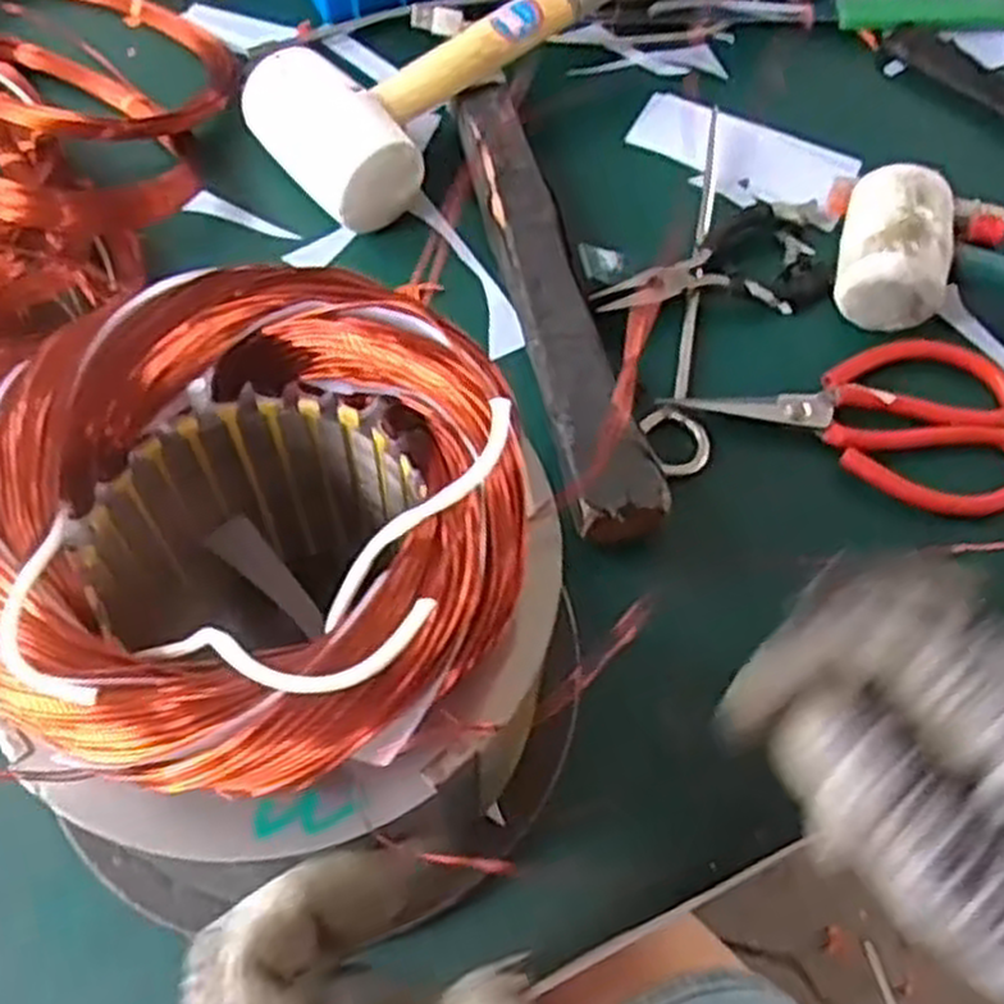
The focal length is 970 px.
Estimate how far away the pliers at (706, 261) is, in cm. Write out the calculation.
Opposite edges: (595, 292), (824, 296)
Physical size parallel to the image plane: about 11.2 cm
Size in pixels = sqrt((824 - 595)^2 + (296 - 292)^2) = 229 px
Depth = focal length * physical size / size in pixels = 970 * 11.2 / 229 = 47.4 cm
